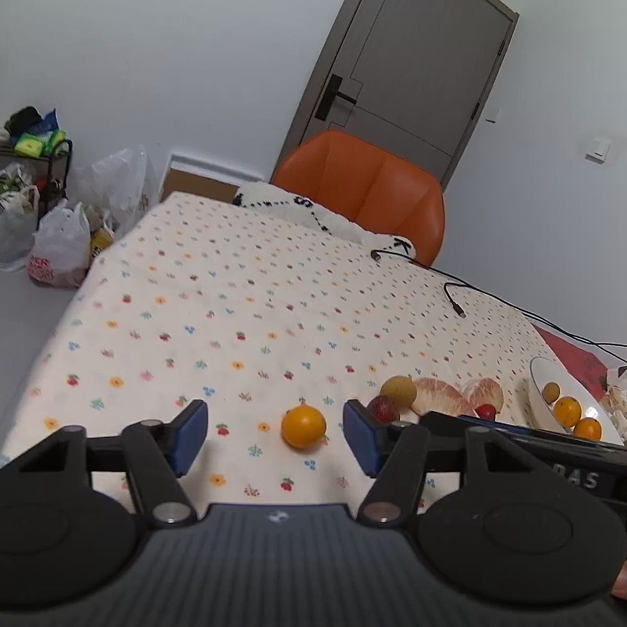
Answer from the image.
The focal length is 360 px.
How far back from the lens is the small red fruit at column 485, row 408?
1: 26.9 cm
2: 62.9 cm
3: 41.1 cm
1: 26.9 cm
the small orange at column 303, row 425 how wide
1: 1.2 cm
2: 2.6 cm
2: 2.6 cm
